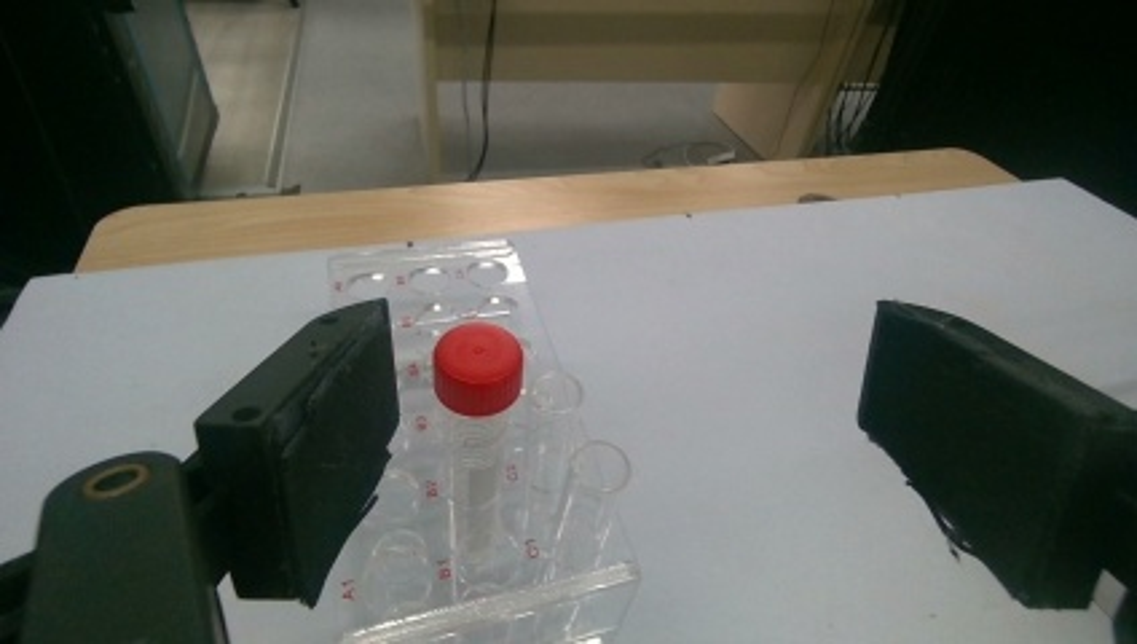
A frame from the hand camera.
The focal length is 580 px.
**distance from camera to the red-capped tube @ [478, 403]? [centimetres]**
13.0

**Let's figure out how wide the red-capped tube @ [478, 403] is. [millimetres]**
19

